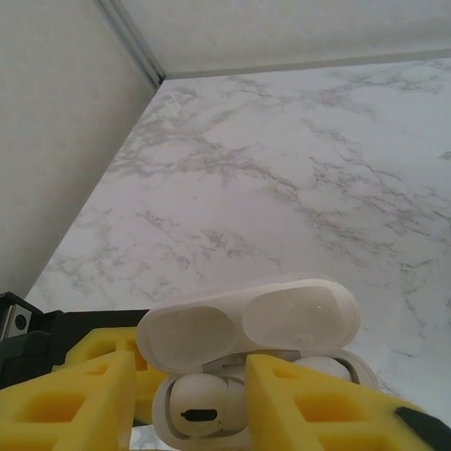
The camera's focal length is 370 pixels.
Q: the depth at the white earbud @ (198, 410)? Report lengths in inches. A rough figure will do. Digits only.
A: 4
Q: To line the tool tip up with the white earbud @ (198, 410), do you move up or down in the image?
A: down
